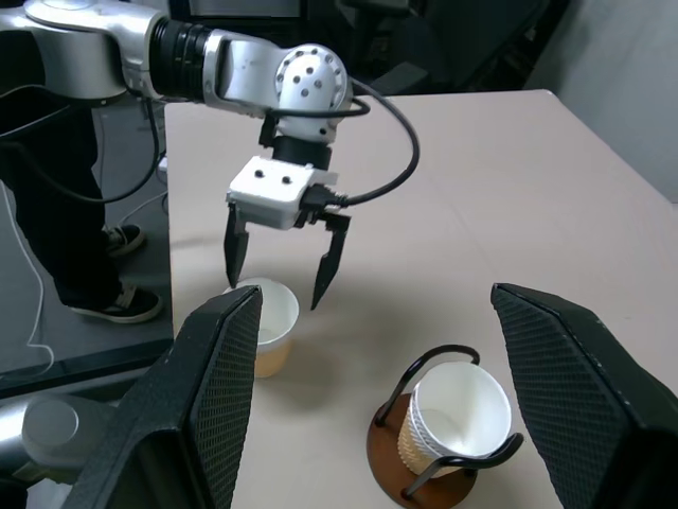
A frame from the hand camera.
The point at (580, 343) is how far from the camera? The point at (580, 343) sits about 7.1cm away.
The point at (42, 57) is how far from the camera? The point at (42, 57) sits about 29.5cm away.
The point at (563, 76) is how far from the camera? The point at (563, 76) sits about 106.8cm away.
